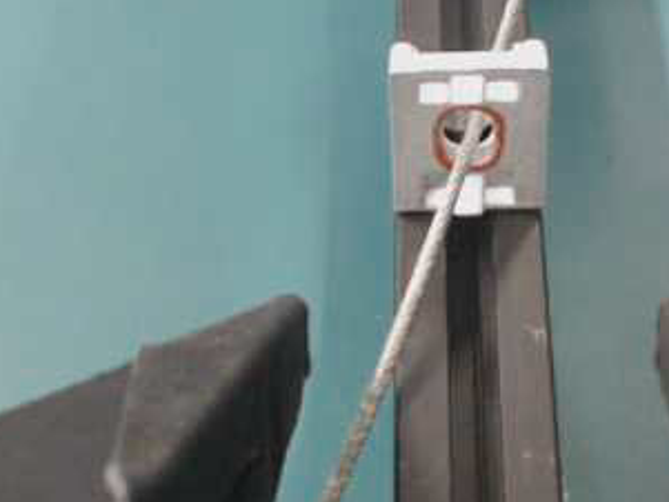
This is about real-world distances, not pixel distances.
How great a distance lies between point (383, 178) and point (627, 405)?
58 mm

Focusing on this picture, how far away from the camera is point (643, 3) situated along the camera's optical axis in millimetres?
264

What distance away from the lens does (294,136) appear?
248mm

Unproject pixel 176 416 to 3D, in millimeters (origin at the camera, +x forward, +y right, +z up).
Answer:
(104, -11, -12)

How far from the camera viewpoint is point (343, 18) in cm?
26.5

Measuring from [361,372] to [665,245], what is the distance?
0.177ft

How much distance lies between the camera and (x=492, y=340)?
179mm

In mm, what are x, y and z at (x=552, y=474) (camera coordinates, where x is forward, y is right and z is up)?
(165, 25, -26)

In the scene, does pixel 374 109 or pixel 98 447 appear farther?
pixel 374 109

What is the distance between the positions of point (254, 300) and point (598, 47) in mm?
81

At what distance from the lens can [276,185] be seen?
242 mm

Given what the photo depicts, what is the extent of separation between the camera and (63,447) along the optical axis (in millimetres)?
96

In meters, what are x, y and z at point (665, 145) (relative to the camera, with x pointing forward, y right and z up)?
(0.243, 0.056, 0.018)

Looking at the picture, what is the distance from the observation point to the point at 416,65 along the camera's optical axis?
16.9 cm

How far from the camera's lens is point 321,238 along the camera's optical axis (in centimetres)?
23.5

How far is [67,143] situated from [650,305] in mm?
102

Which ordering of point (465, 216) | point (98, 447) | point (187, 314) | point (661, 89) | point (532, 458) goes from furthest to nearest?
point (661, 89)
point (187, 314)
point (465, 216)
point (532, 458)
point (98, 447)

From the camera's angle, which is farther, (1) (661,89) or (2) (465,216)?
(1) (661,89)

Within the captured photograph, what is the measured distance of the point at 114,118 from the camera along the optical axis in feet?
0.833

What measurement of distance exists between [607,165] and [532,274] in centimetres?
6.4

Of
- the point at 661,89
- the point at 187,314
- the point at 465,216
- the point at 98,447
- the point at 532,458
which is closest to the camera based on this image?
the point at 98,447

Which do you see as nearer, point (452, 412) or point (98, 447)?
point (98, 447)
